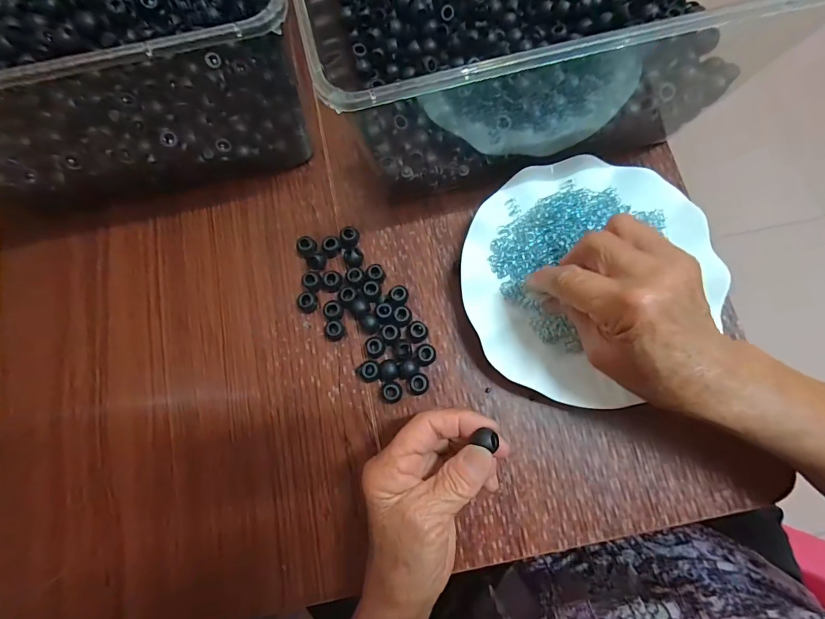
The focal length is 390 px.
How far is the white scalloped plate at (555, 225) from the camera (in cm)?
29.3
